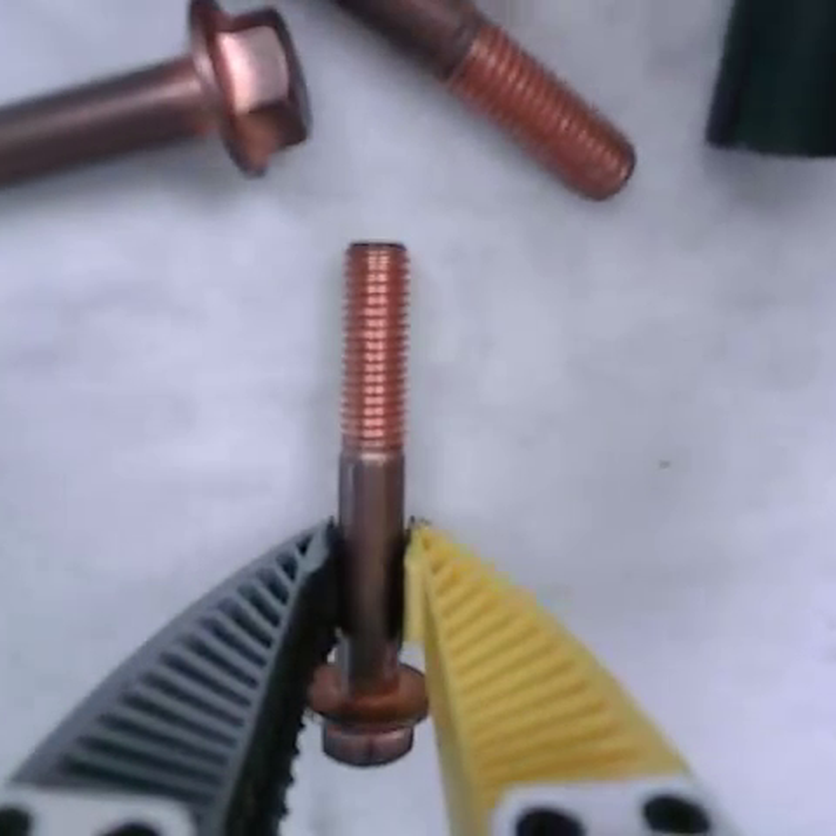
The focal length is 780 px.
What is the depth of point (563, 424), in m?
0.137
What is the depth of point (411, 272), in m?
0.124
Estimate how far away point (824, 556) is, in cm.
15.2
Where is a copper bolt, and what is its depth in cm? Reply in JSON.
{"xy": [371, 697], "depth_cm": 12.4}
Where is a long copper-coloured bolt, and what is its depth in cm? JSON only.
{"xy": [450, 35], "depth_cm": 10.1}
